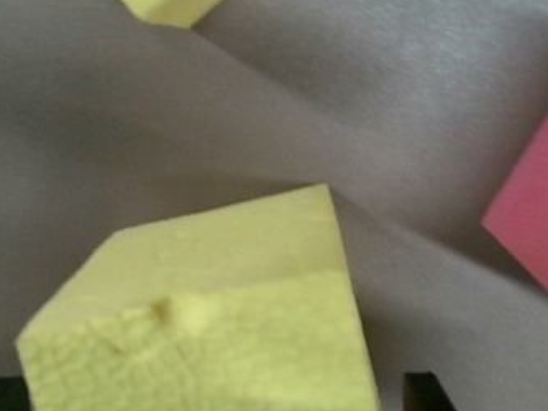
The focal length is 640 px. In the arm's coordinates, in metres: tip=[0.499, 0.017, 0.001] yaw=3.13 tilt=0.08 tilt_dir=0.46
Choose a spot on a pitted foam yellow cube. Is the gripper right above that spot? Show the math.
Pitted foam yellow cube: pixel (214, 390)
Spot straight below the gripper: (218, 383)
Gap right in the image ~ 0.007 m
Gap up in the image ~ 0.029 m
Image right, in the arm's axes = (cos(yaw), sin(yaw)) = (cos(3.13), sin(3.13)) = (-1.000, 0.012)
Image up, in the arm's axes = (-sin(yaw), cos(yaw)) = (-0.012, -1.000)
Move = gap right * image right + gap up * image up = 0.007 * (-1.000, 0.012) + 0.029 * (-0.012, -1.000) = (-0.007, -0.029) m
New position = tip + move = (0.499, 0.017) + (-0.007, -0.029) = (0.492, -0.012) m
Distance to move = sqrt((-0.007)**2 + (-0.029)**2) = 0.030 m
Lined up (within 0.02 m)? 0.030 >= 0.02, so no
